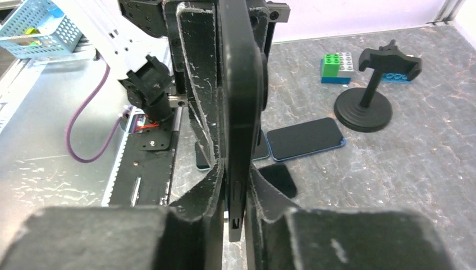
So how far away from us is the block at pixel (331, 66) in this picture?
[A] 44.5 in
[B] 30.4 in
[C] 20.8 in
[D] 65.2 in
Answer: C
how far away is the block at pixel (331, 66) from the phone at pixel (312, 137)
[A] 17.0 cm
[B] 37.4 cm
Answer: A
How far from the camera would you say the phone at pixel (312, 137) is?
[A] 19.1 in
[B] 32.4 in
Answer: A
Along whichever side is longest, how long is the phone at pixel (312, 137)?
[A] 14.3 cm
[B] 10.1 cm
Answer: A
